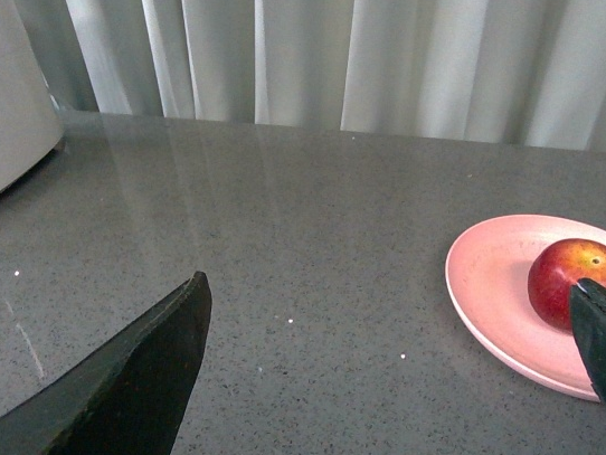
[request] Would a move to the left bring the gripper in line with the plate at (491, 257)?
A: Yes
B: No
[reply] B: No
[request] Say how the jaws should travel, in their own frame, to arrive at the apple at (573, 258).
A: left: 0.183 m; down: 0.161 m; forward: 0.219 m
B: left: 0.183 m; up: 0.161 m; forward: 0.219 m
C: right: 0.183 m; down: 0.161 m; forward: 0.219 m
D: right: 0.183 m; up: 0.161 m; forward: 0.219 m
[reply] C: right: 0.183 m; down: 0.161 m; forward: 0.219 m
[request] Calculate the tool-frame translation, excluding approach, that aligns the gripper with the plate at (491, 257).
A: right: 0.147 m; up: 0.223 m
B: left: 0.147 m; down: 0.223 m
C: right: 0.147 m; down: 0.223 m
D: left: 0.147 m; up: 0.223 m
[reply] C: right: 0.147 m; down: 0.223 m
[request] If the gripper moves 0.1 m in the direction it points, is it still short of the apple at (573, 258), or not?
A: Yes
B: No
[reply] A: Yes
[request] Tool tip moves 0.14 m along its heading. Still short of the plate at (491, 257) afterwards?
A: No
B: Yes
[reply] B: Yes
